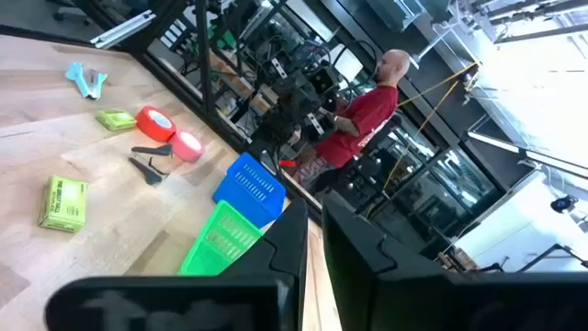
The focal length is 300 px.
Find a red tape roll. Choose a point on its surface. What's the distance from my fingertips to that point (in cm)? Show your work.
Where the fingertips would meet: at (321, 215), depth ≈ 10.9 cm
Red tape roll: at (156, 124), depth ≈ 47.3 cm
Ahead = object depth − fingertip depth = 47.3 − 10.9 = 36.4 cm
Right of the fingertips ≈ -22.6 cm
Down from the fingertips ≈ -8.2 cm
Straight-line distance = √(ahead² + right² + down²) = √(36.4² + (-22.6)² + (-8.2)²) = 43.6 cm
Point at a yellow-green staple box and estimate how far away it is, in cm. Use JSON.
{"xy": [64, 206], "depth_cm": 25.6}
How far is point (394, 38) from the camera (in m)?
3.661
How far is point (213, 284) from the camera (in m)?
0.034
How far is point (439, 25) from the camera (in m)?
3.384
